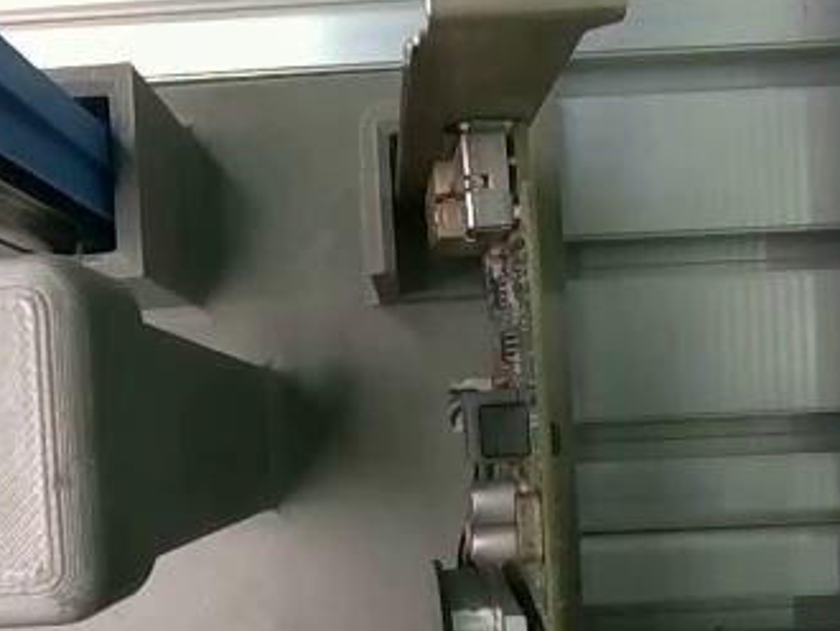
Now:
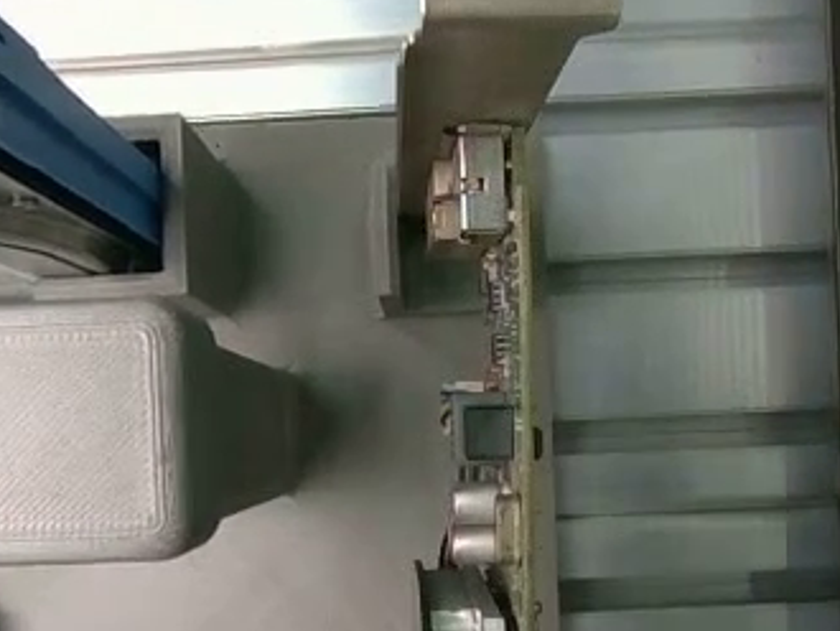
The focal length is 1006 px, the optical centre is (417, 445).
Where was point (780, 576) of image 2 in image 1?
[831, 602]
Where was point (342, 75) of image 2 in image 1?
[327, 27]
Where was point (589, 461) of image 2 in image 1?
[611, 470]
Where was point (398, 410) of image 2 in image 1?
[394, 414]
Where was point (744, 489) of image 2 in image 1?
[792, 502]
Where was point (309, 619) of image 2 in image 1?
out of view
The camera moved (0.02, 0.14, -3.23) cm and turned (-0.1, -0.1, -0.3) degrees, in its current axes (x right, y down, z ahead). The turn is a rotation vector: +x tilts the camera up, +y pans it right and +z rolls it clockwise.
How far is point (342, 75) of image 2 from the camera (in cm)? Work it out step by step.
Same point in image 1: (327, 27)
Lens distortion: small
Without the rotation = (327, 27) rotated by (0.1, 0.1, 0.3) degrees = (331, 25)
Shift in y = 25 − 75 = -50 px
Pixels from centre = 25 − 445 = -420 px
Depth = (focal length × move down − pixels from centre × move ahead) ÷ shift = (1006 × 0.14 − (-420) × (-3.23)) ÷ (-50) = (140.84 − 1356.6) ÷ (-50) = -1215.76 ÷ (-50) = 24.3 cm
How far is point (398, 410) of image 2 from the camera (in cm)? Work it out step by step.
Same point in image 1: (394, 414)
Lens distortion: small
Without the rotation = (394, 414) rotated by (0.1, 0.1, 0.3) degrees = (396, 412)
Shift in x = 396 − 398 = -2 px, too small to triangulate
Depth ≈ 24.8 cm
